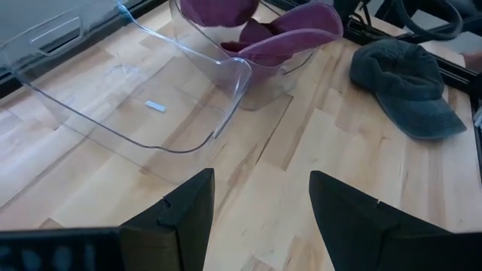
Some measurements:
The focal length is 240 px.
Operator: Range to the hat at <394, 70>? Round it.
Robot: Approximately 51 cm.
